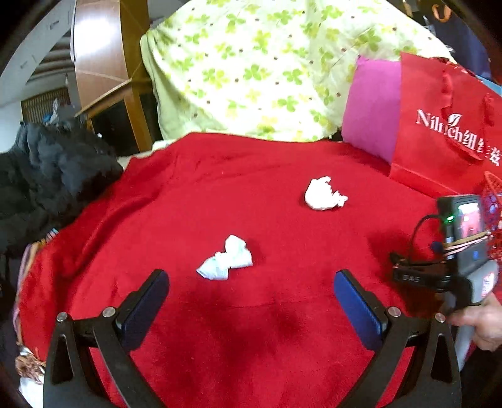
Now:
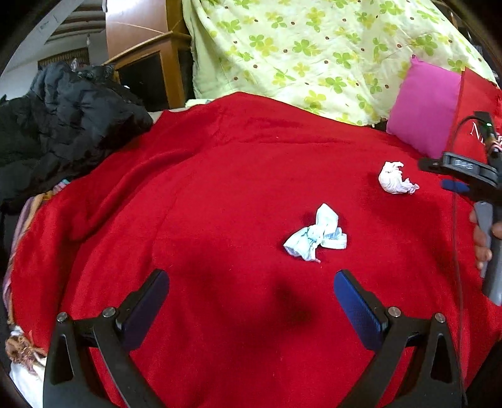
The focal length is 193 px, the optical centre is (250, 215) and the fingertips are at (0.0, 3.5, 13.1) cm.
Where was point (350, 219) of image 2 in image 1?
[268, 242]
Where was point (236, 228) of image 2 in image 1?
[183, 259]
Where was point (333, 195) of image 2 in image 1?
[258, 221]
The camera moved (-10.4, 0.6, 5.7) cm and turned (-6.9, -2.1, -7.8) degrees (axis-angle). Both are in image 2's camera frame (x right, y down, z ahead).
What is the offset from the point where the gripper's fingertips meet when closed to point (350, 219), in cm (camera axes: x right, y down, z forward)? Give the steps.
Same point in image 1: (268, 242)
Lens distortion: too large to triangulate
Depth ≈ 24.7 cm
Right of the camera ≈ 14.2 cm
Down from the camera ≈ 0.6 cm
Offset = (right, down, depth) - fingertips = (14.2, 0.6, 24.7) - (0.0, 3.5, 13.1) = (14.2, -2.9, 11.6) cm
Between the fingers? no
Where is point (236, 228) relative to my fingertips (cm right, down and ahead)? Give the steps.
Same point in image 1: (183, 259)
Lens distortion: too large to triangulate
Depth ≈ 24.9 cm
Right of the camera ≈ -1.7 cm
Down from the camera ≈ 1.8 cm
Offset = (right, down, depth) - fingertips = (-1.7, 1.8, 24.9) - (0.0, 3.5, 13.1) = (-1.7, -1.7, 11.8) cm
Between the fingers? no
